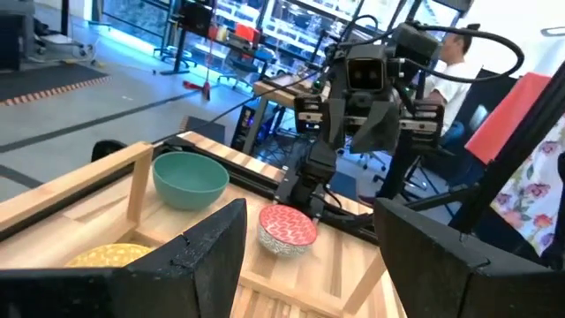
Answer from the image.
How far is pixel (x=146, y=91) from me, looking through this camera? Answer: 357 cm.
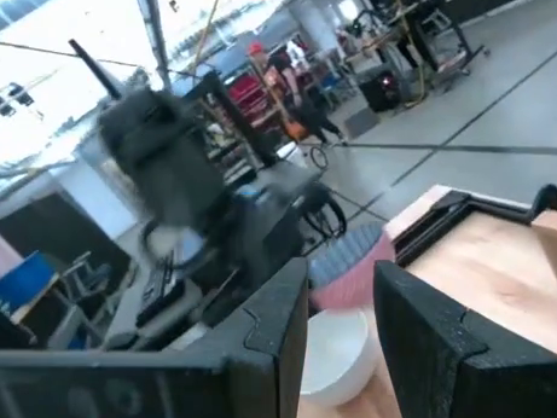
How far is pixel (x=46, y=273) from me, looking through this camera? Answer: 285 cm.
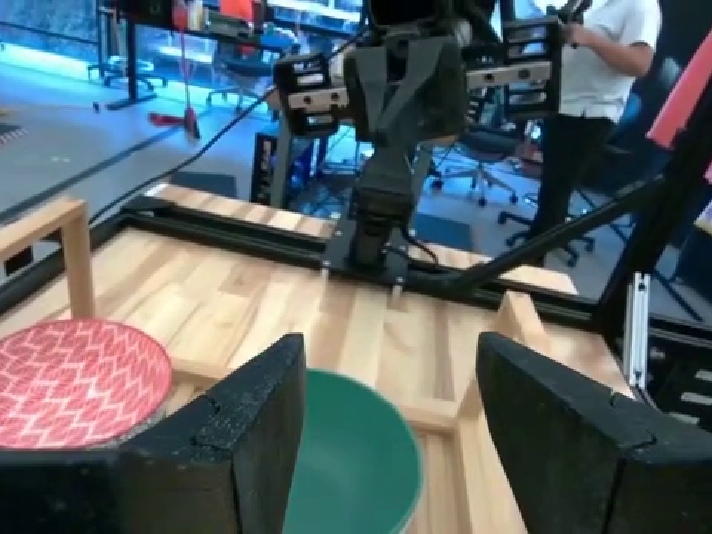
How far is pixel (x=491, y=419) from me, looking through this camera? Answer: 10 cm.
